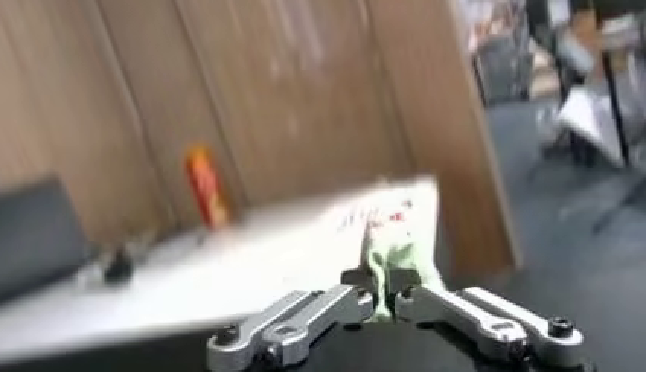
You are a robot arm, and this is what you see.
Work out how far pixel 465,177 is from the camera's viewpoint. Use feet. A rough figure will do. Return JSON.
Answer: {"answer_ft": 4}
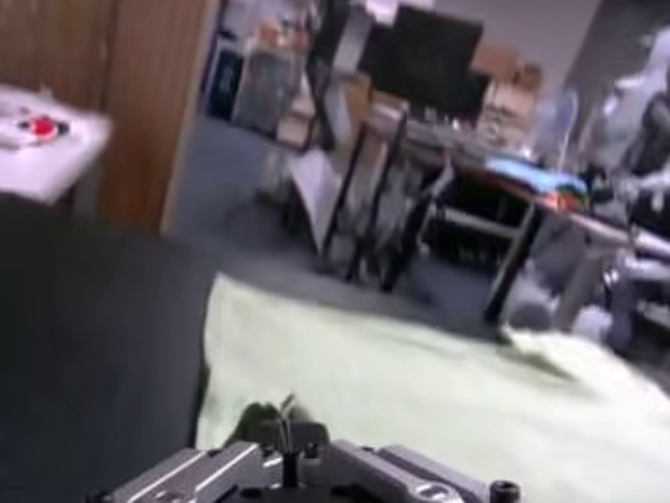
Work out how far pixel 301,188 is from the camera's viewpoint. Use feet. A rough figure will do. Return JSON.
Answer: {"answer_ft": 11}
